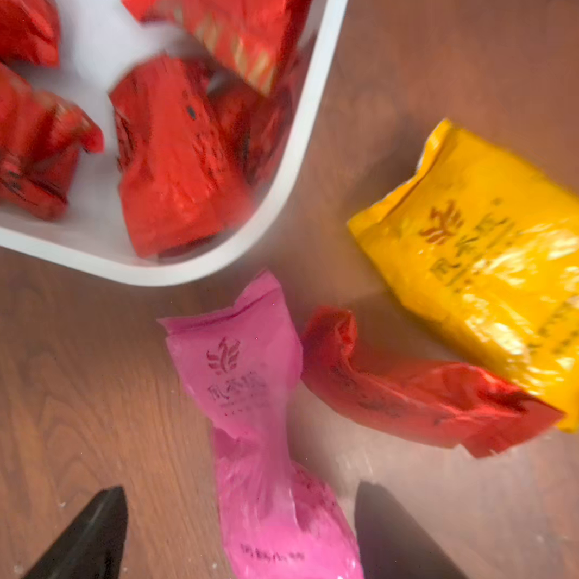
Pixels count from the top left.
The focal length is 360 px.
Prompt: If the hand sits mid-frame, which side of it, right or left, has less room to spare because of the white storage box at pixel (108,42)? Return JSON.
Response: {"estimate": "left"}

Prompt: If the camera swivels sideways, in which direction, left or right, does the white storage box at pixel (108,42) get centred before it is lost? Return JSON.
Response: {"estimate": "left"}

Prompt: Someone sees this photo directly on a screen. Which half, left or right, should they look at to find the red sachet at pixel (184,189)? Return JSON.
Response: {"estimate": "left"}

